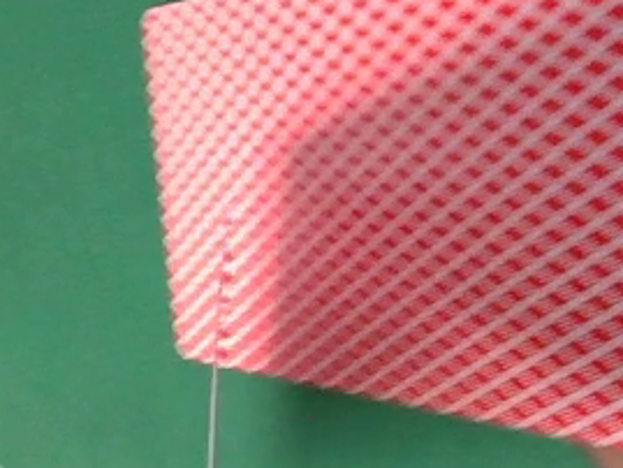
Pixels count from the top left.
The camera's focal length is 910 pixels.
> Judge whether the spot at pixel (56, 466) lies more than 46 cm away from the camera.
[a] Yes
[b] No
b
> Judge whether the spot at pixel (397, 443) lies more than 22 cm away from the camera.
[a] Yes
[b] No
b
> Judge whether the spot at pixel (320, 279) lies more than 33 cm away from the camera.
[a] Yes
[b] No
b
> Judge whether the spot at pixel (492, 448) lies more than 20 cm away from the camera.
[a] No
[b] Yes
a
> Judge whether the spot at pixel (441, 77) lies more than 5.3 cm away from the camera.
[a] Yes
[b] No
a
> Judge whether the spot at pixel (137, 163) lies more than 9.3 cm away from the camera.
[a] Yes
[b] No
a
